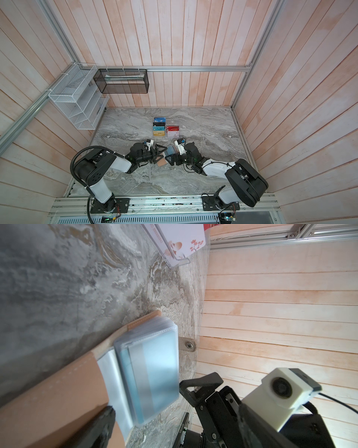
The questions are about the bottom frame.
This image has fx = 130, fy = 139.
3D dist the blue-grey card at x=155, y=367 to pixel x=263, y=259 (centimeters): 76
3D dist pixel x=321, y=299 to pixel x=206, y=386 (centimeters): 74
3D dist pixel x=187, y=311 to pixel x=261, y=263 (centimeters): 55
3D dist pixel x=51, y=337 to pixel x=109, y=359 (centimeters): 3
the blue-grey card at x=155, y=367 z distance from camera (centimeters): 12
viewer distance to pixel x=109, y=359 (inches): 4
